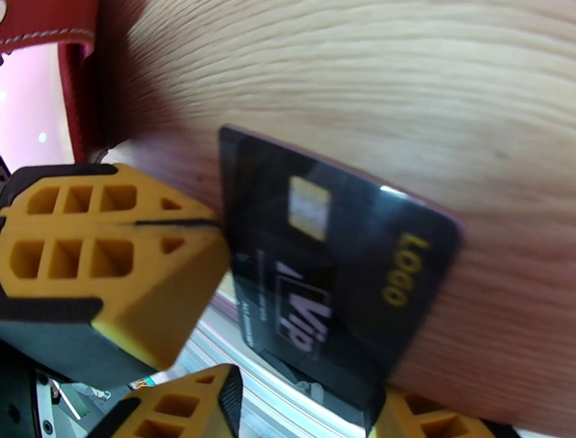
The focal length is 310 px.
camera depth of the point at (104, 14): 0.085 metres
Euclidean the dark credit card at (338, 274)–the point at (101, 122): 0.145 metres
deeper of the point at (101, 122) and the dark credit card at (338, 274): the point at (101, 122)
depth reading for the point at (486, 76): 0.026 metres
